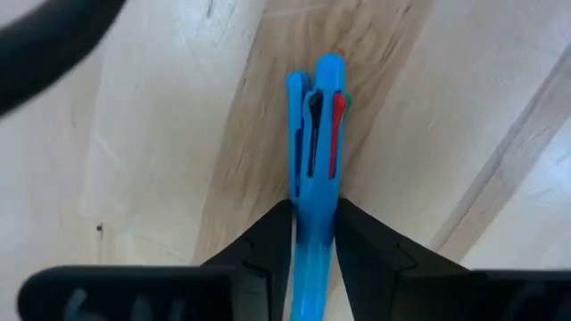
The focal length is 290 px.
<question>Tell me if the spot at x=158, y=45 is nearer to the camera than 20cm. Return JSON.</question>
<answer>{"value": true}</answer>
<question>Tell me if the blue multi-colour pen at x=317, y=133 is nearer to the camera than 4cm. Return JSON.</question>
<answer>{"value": false}</answer>
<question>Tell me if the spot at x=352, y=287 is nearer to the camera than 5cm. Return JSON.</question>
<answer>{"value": false}</answer>
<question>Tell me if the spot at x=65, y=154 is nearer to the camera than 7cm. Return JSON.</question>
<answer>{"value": false}</answer>
